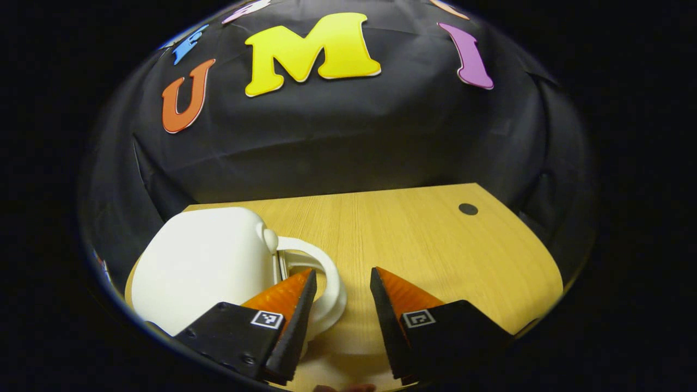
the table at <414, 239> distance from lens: 28.9 cm.
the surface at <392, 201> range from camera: 40.8 cm.
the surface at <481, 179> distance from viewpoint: 43.3 cm.
